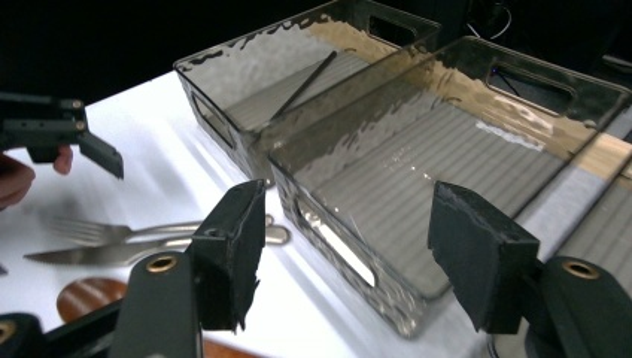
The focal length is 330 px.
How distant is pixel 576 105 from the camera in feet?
0.959

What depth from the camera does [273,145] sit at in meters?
0.283

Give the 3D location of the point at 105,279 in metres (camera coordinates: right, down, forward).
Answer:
(-0.166, 0.079, 0.253)

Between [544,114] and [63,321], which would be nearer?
[63,321]

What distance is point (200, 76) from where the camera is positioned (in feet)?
1.214

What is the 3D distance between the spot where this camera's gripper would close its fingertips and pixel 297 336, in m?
0.156

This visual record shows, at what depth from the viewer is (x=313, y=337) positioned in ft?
0.739

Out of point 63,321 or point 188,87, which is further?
point 188,87

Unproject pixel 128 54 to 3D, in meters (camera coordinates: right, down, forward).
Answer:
(-0.395, -0.263, 0.681)

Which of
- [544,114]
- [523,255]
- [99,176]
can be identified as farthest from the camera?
[99,176]

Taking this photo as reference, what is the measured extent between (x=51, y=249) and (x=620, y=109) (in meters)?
0.507

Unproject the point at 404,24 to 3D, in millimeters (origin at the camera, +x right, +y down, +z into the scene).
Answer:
(109, -189, 394)

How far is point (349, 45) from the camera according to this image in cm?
48.4

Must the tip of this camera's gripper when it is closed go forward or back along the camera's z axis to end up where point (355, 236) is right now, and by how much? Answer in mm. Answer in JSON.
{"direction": "forward", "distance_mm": 76}

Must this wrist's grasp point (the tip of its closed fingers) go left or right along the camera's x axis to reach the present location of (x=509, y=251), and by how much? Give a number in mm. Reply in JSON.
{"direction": "right", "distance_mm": 31}

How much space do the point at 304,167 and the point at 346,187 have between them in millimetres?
51

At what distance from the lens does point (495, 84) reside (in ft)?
1.123

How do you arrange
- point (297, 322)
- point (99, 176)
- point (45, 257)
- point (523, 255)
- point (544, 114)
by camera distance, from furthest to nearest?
1. point (99, 176)
2. point (544, 114)
3. point (45, 257)
4. point (297, 322)
5. point (523, 255)

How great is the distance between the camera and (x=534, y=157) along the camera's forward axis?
31.4cm

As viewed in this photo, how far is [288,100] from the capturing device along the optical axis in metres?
0.412

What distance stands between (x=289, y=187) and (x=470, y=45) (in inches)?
10.10

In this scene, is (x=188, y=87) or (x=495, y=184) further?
(x=188, y=87)

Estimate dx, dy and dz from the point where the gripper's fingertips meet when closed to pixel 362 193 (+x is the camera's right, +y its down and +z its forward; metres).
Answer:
(0.036, 0.007, 0.192)

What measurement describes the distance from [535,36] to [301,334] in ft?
5.437

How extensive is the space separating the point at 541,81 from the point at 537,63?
1.8 centimetres

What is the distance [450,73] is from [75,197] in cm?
42.4

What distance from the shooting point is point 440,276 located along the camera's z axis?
9.61 inches
